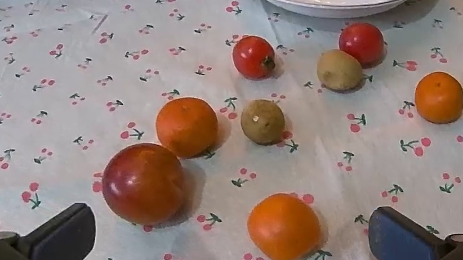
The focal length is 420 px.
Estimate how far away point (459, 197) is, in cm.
20.3
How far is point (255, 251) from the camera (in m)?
0.201
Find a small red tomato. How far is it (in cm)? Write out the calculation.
Pixel: (254, 57)
Edges: (253, 36), (253, 79)
Size in the image = 79 - 36 = 43 px
Real size ≈ 2.9 cm
Depth = focal length * real size / size in the image = 420 * 2.9 / 43 = 28.3 cm
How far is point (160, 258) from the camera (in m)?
0.203
